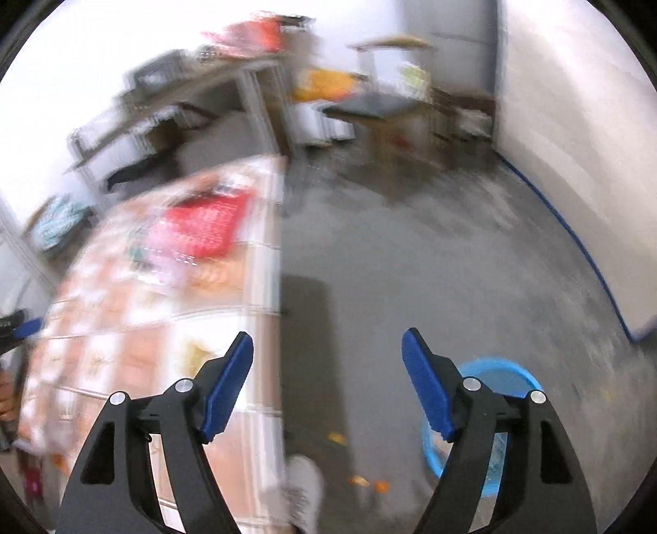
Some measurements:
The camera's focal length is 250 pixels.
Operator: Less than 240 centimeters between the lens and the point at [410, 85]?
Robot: yep
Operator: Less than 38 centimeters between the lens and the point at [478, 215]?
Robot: nope
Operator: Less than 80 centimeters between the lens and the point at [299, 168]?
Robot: nope
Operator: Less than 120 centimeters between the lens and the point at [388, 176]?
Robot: yep
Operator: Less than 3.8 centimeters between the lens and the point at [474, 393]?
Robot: nope
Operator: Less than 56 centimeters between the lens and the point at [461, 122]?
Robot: nope
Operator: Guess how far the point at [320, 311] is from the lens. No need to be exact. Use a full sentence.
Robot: Judging by eye, the point at [320, 311] is 78 centimeters from the camera.
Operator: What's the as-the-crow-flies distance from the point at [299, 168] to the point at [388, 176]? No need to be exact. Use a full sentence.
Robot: As the crow flies, the point at [299, 168] to the point at [388, 176] is 69 centimeters.
